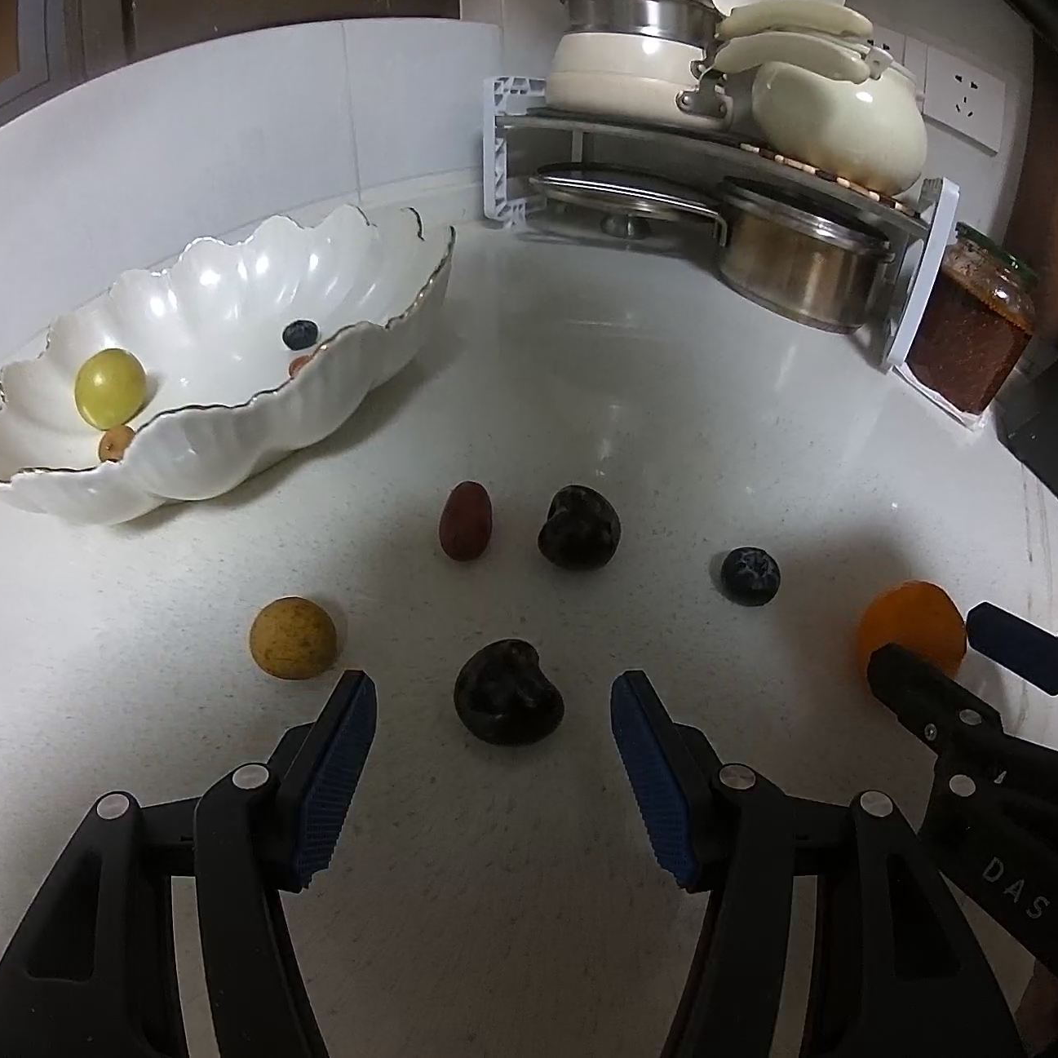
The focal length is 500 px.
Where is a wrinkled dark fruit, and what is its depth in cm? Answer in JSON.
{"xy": [509, 701], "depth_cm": 12.3}
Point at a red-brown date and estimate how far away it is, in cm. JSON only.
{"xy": [464, 520], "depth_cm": 17.1}
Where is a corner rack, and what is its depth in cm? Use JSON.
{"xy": [699, 143], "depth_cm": 25.3}
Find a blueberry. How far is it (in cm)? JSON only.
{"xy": [750, 575], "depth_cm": 15.5}
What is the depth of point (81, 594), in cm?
16.7
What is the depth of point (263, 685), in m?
0.146
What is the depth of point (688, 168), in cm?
42.8
